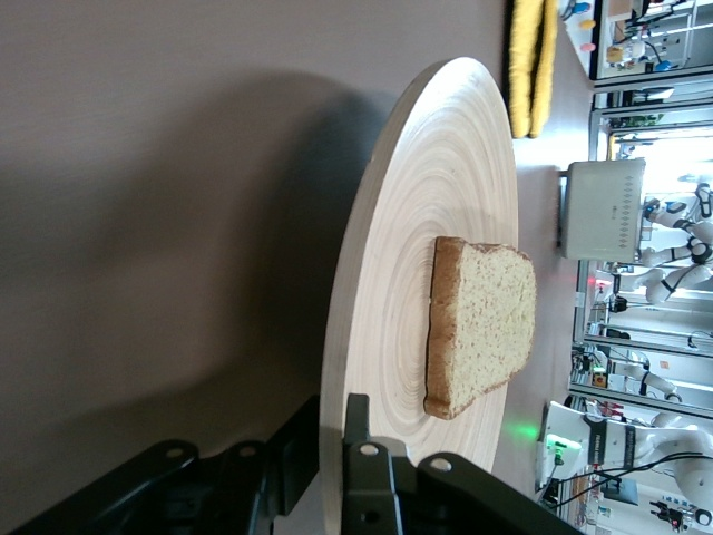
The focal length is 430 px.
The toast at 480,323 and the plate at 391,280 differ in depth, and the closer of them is the plate.
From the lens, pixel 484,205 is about 29 cm away.
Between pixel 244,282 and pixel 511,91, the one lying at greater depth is pixel 511,91.
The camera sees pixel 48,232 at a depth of 12 cm.
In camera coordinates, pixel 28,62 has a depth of 11 cm.
